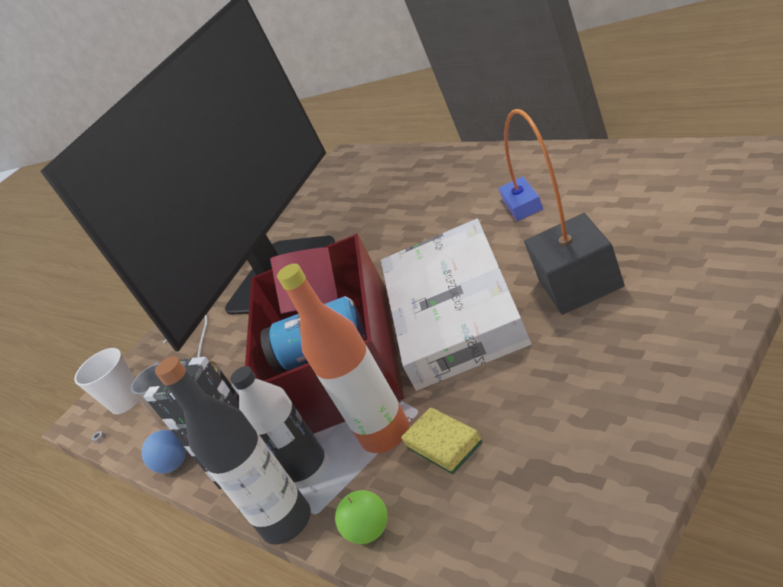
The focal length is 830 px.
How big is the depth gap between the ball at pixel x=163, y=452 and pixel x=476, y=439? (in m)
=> By about 0.18m.
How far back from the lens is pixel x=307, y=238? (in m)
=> Approximately 1.70m.
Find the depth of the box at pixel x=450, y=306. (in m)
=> I'd say 1.25m.
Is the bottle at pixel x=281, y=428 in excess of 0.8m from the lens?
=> yes
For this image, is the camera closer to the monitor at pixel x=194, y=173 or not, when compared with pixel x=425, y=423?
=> no
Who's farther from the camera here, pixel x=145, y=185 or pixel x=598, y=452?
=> Pixel x=145, y=185 lies farther out.
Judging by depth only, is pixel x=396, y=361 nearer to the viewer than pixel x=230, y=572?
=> yes
